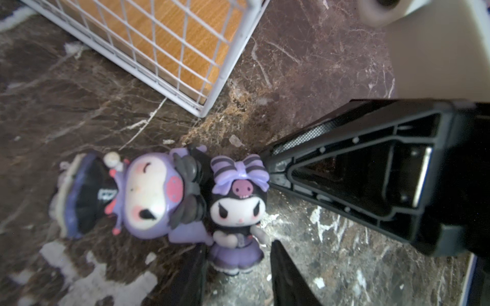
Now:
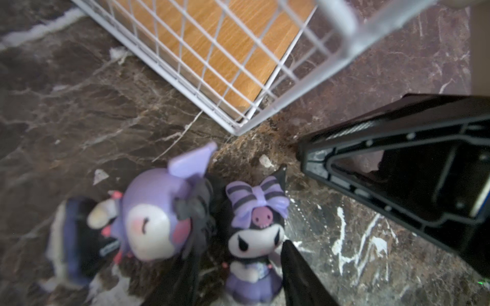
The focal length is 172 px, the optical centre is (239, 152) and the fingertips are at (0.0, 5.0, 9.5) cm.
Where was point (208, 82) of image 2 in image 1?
[166, 67]
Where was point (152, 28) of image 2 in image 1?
[101, 18]
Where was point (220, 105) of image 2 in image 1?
[180, 88]
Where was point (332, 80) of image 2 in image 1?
[296, 60]
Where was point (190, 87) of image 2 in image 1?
[149, 75]
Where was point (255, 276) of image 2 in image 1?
[234, 242]
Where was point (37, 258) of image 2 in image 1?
[7, 252]
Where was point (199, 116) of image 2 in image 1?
[163, 103]
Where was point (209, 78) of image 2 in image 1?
[167, 64]
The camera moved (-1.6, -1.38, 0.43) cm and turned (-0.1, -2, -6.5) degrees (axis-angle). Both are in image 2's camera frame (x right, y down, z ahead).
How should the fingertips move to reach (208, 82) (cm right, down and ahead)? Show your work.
In image 1: (166, 67)
Lens distortion: small
Without the rotation = (166, 67) rotated by (0.1, 2, 6.5) degrees = (183, 60)
Shift in x = 183 − 208 = -25 px
Pixels from centre = 183 − 239 = -56 px
Depth = (focal length × move right − pixels from centre × move ahead) / shift = (172 × (-1.6) − (-56) × 0.43) / (-25) = (-275.2 − (-24.08)) / (-25) = -251.12 / (-25) = 10.0 cm
Right of the camera ≈ -1.8 cm
Down from the camera ≈ -3.8 cm
Offset = (right, down, depth) − fingertips = (-1.8, -3.8, 10.0) − (0.0, 5.0, 9.5) = (-1.8, -8.8, 0.5) cm
Would closing now pinch that exact spot? no
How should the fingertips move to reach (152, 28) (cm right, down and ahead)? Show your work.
In image 1: (101, 18)
Lens distortion: small, but non-square pixels can throw off triangulation
Depth ≈ 9.0 cm
Right of the camera ≈ -4.6 cm
Down from the camera ≈ -6.1 cm
Offset = (right, down, depth) − fingertips = (-4.6, -6.1, 9.0) − (0.0, 5.0, 9.5) = (-4.6, -11.1, -0.5) cm
Would closing now pinch that exact spot? no
